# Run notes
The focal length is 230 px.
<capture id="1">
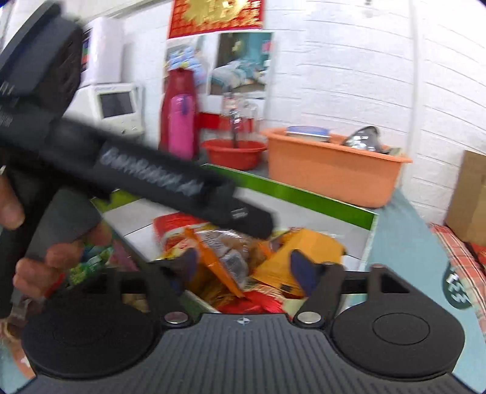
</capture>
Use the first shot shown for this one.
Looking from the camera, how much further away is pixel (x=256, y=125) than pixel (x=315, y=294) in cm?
57.0 cm

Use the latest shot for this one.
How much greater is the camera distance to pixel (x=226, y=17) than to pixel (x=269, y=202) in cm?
24.1 cm

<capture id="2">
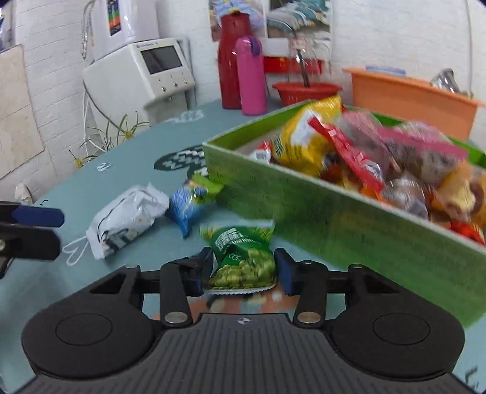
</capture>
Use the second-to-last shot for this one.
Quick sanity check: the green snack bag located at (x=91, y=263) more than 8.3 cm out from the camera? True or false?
true

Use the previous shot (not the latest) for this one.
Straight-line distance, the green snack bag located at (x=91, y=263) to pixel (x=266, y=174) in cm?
46.6 cm

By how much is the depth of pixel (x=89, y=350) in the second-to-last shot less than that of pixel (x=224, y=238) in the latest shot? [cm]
10.2 cm

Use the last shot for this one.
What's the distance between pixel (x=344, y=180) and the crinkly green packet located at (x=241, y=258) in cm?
10.1 cm

